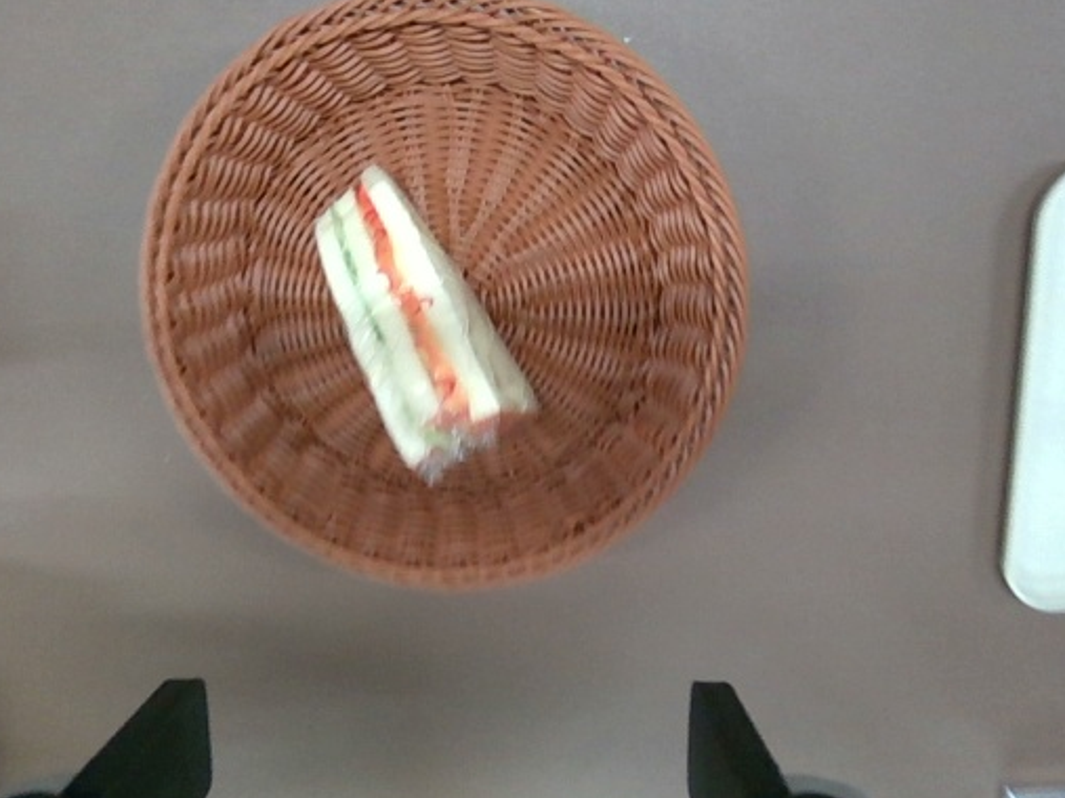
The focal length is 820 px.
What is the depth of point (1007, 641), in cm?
51.2
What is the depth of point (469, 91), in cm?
40.3
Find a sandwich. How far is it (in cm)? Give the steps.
Location: (421, 322)
Edge pixels: (353, 353), (465, 285)
Span in pixels = sqrt((465 - 353)^2 + (353 - 285)^2) = 131 px
Actual span ≈ 5.8 cm
Distance = focal length * actual span / span in pixels = 820 * 5.8 / 131 = 36.3 cm
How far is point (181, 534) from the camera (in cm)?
49.3
